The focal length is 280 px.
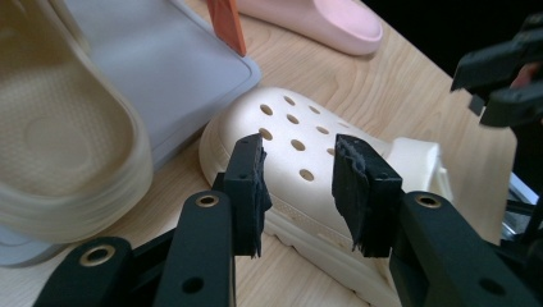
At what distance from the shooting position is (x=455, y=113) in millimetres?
390

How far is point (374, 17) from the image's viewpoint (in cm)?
37.4

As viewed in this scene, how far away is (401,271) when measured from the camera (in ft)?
0.233

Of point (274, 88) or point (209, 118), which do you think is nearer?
point (274, 88)

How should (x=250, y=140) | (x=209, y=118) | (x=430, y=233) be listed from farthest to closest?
(x=209, y=118) → (x=250, y=140) → (x=430, y=233)

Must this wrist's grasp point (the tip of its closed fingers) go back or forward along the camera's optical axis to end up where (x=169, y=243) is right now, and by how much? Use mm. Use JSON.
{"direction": "back", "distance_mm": 42}

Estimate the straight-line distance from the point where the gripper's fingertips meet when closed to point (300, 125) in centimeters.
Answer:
8.2

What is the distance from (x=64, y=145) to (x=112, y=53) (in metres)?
0.113

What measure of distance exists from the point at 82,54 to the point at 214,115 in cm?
10.1

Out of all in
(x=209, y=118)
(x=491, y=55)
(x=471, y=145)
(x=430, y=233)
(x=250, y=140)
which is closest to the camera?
(x=430, y=233)

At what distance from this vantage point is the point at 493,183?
1.131 ft

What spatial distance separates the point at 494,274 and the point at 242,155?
67 millimetres

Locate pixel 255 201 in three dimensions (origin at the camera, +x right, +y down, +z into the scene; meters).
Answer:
(-0.005, 0.014, 0.079)

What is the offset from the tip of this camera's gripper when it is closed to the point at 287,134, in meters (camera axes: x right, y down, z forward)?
(0.001, -0.014, 0.070)

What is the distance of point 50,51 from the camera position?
6.43 inches

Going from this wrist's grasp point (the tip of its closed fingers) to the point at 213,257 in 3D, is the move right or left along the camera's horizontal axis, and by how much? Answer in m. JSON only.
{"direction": "left", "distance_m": 0.021}

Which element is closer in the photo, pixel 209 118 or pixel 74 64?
pixel 74 64

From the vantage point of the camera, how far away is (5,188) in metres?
0.116

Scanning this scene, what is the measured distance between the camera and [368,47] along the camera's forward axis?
35.6 cm

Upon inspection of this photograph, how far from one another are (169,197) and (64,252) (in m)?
0.067

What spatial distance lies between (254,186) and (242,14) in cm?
30.6

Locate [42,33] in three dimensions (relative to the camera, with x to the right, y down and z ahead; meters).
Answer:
(-0.134, -0.070, 0.162)

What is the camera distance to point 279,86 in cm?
29.4

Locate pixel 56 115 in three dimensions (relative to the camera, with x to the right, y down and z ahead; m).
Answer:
(-0.124, -0.022, 0.159)

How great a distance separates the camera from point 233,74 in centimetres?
26.4

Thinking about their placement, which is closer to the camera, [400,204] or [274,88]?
[400,204]

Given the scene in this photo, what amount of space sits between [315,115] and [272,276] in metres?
0.121
